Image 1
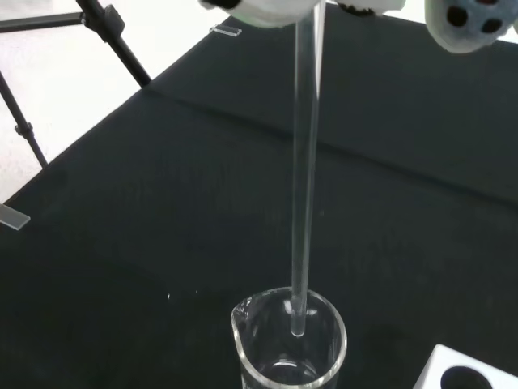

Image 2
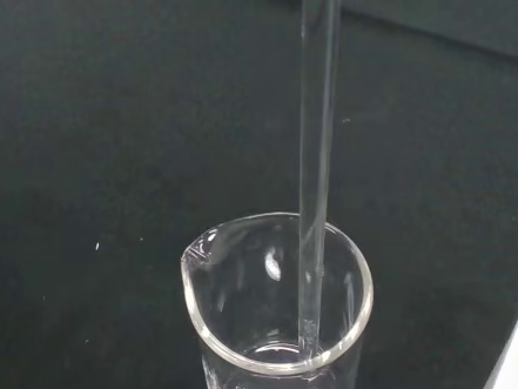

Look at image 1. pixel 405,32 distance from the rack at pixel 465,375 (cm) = 57.2
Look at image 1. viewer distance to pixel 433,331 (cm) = 40.3
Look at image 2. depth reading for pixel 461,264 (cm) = 37.4
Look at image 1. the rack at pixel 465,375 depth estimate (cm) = 30.0
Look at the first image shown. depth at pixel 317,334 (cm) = 32.9
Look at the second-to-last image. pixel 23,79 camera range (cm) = 193.5
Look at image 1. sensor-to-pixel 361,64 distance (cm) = 68.3
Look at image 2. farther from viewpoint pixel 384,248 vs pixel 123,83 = pixel 123,83
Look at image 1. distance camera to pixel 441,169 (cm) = 53.4
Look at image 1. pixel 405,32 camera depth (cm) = 74.1
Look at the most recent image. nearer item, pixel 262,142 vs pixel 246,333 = pixel 246,333
